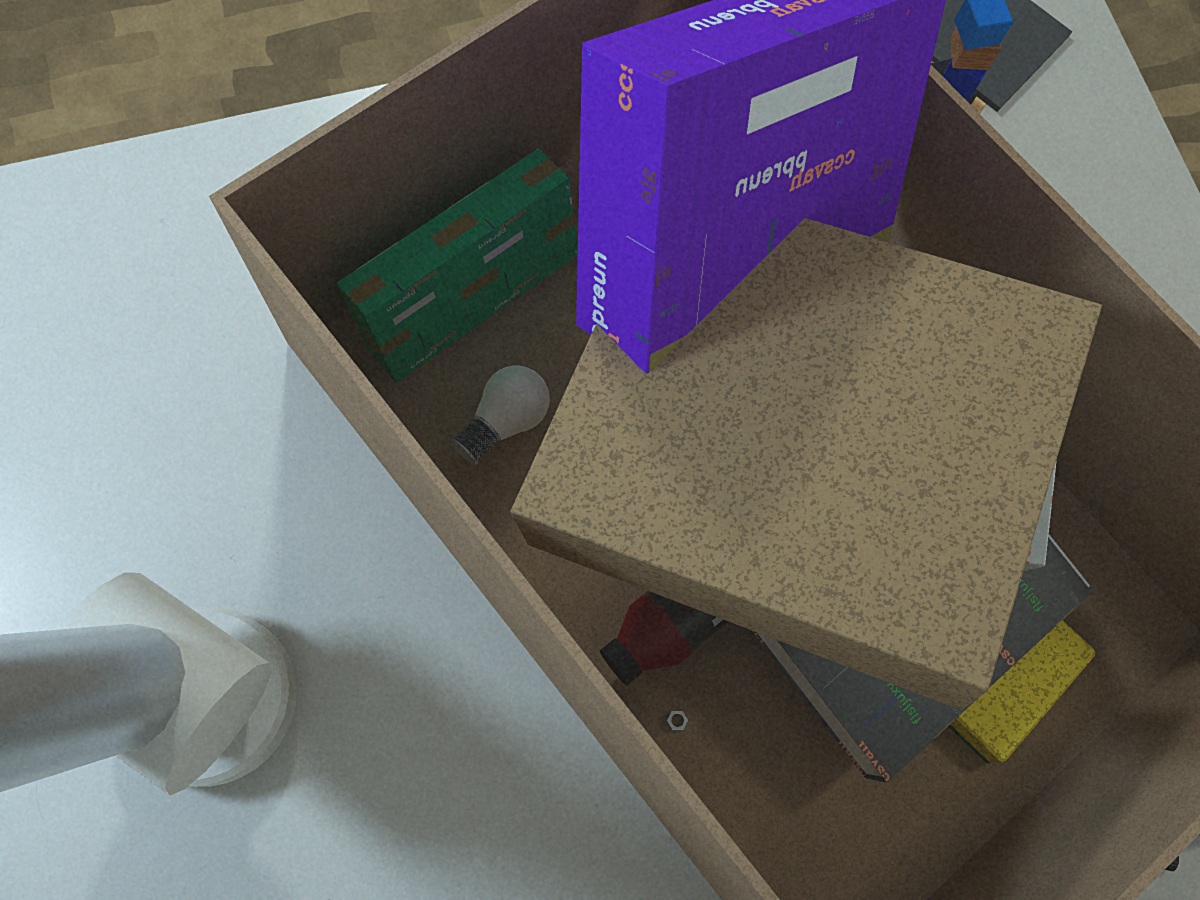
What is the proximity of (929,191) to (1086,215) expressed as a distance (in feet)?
0.785

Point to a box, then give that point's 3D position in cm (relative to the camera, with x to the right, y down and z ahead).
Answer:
(736, 148), at (7.0, -15.4, 57.2)

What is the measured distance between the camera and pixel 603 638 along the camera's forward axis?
31.32 inches

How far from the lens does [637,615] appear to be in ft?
2.485

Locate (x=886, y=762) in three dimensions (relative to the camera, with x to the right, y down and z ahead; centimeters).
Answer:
(18.3, 20.0, 71.7)

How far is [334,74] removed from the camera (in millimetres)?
1882

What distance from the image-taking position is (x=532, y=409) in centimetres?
80.0

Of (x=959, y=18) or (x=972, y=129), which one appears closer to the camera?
(x=972, y=129)

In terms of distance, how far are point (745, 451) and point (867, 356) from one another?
87mm

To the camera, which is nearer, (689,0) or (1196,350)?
(1196,350)

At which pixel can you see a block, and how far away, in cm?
(983, 23), 81.3 cm

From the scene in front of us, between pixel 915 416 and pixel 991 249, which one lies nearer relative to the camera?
pixel 915 416

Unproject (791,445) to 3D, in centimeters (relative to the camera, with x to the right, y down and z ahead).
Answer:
(10.3, -0.2, 60.1)

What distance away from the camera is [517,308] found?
86.5cm

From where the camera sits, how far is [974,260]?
2.527 ft

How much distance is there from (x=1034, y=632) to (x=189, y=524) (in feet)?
1.941

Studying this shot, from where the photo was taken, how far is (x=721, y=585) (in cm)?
57.7

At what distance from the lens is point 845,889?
0.756m

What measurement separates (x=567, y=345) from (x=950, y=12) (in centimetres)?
45.5
